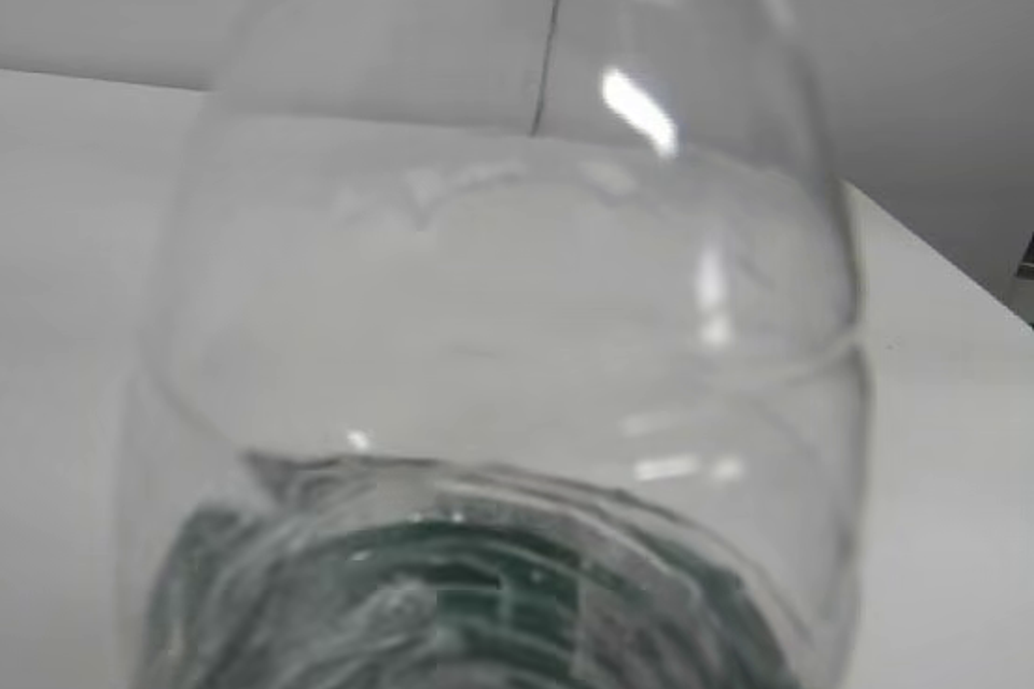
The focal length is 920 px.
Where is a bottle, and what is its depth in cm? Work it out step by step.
Location: (359, 385)
Endpoints: (124, 440), (863, 440)
Size in pixels = 863 - 124 = 739 px
Physical size ≈ 24.9 cm
Distance from the camera = focal length × physical size / size in pixels = 920 × 24.9 / 739 = 31.0 cm
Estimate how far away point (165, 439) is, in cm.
28.5
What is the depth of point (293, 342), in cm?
35.2
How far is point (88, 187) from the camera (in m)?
0.470
